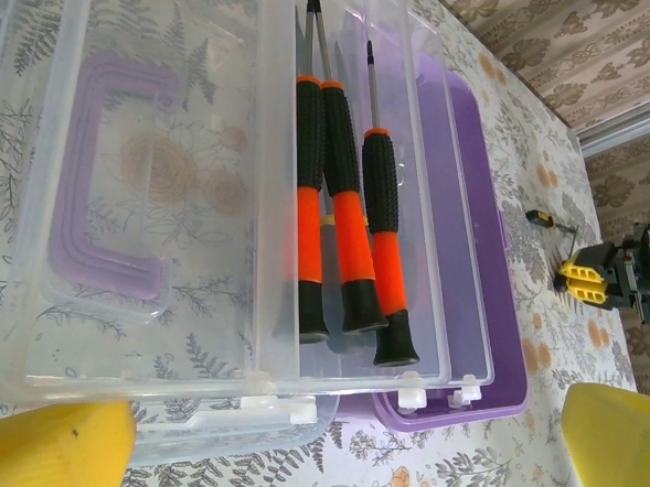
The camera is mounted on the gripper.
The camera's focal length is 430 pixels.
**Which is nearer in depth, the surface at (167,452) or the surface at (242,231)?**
surface at (167,452)

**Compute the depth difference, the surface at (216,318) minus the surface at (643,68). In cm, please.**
-45.7

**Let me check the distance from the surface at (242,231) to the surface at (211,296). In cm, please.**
4.6

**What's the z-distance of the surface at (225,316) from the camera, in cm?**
23.9

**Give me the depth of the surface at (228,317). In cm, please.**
24.0

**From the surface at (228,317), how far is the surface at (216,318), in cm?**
0.7

